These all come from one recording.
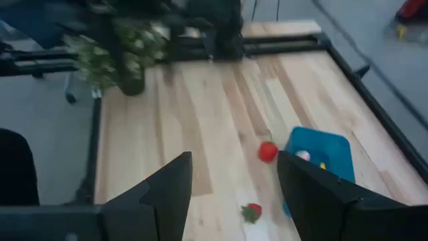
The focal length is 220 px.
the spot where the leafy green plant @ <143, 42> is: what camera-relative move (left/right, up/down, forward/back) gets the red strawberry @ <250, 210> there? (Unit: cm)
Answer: 21.1 cm to the left, 32.7 cm up and 2.8 cm forward
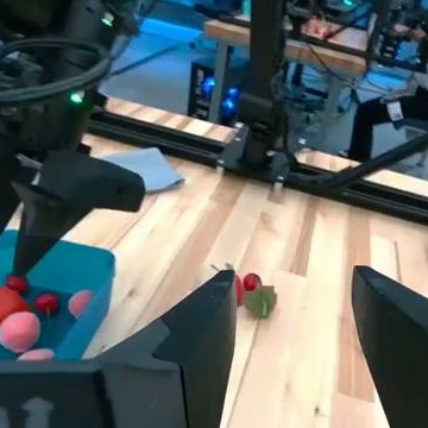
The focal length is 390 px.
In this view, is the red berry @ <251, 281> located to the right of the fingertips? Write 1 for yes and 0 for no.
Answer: 0
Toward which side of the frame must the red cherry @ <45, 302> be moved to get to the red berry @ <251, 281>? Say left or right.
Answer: right
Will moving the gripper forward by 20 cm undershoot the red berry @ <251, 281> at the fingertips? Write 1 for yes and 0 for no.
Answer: 1
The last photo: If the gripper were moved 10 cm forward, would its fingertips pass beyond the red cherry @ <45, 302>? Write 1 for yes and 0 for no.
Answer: 0
